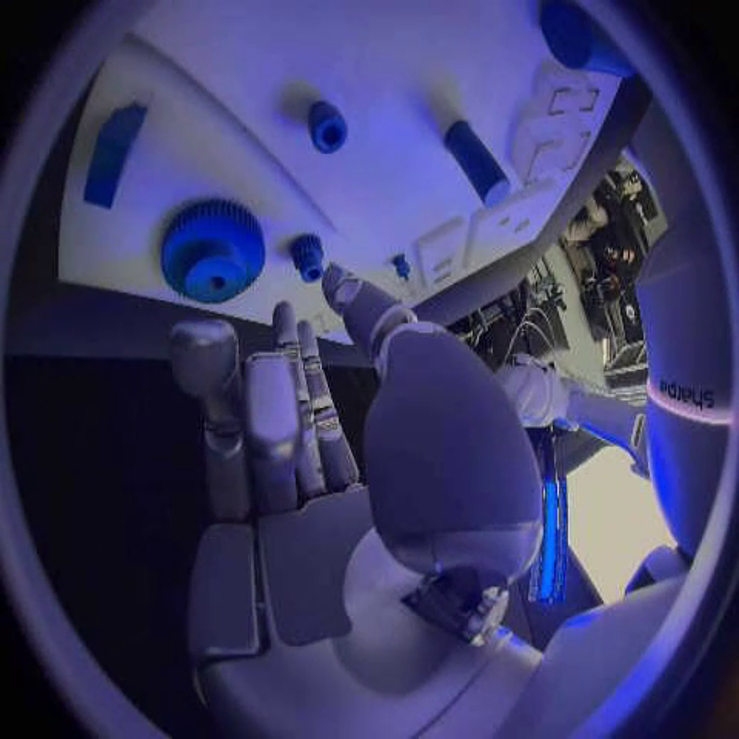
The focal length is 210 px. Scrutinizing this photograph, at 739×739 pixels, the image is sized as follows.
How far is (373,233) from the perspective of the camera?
0.492 feet

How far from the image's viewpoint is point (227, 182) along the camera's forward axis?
7.2cm

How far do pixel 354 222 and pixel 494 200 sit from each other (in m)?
0.089

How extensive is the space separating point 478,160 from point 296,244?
0.388 ft

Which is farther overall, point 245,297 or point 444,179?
point 245,297

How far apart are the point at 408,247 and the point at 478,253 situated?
0.418ft

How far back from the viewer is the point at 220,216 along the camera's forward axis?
0.252ft

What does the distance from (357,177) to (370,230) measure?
0.166 ft

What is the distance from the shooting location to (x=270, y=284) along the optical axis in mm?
153

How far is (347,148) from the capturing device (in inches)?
3.06

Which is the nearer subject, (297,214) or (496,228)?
(297,214)

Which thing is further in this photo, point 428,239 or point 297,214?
point 428,239

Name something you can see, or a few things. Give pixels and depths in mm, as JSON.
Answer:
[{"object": "blue gear", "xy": [213, 251], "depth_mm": 81}]

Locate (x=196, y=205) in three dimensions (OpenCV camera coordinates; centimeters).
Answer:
(-8.5, -6.6, 7.2)

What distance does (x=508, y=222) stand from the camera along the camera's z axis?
184 millimetres

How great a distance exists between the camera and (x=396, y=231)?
0.516ft

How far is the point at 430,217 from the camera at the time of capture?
15.3 centimetres

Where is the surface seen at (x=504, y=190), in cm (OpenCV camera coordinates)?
(6.8, -6.9, 7.2)
